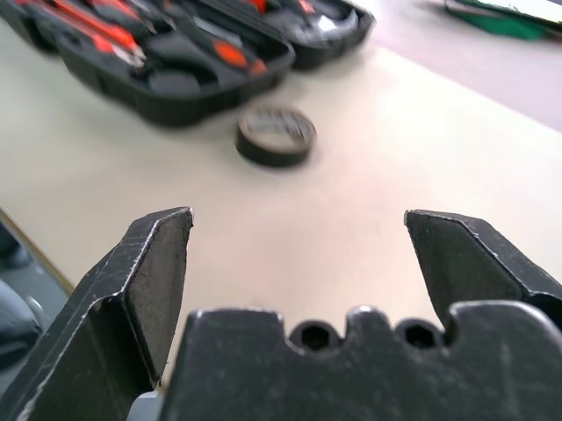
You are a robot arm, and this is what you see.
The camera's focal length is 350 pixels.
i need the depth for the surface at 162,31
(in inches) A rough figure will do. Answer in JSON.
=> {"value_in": 12}
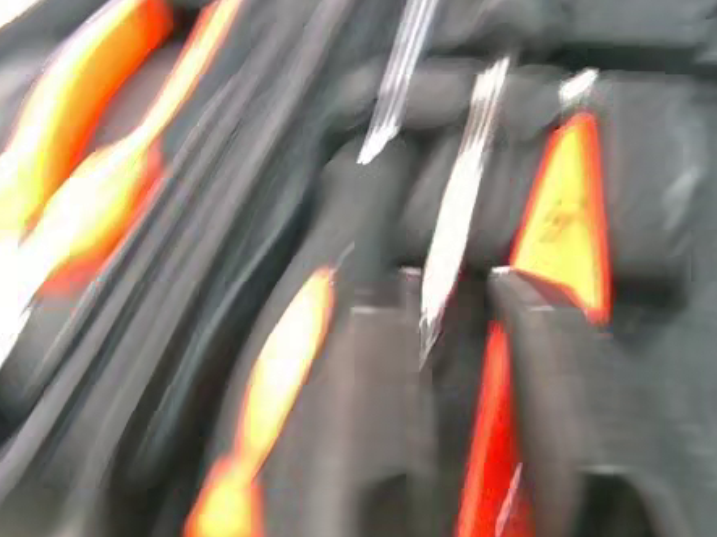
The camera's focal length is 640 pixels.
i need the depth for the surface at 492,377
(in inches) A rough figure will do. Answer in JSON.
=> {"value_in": 4}
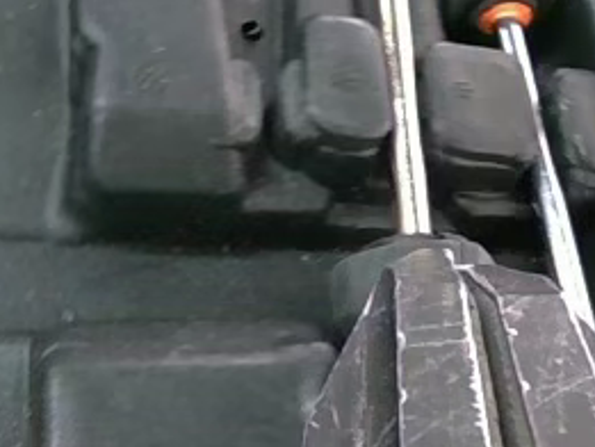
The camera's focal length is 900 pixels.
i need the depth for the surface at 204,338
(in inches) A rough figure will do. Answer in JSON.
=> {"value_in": 4}
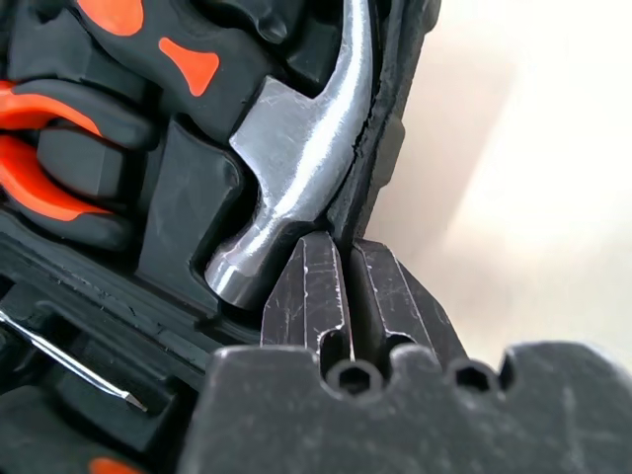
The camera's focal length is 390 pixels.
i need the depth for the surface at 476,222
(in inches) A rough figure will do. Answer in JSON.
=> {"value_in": 5}
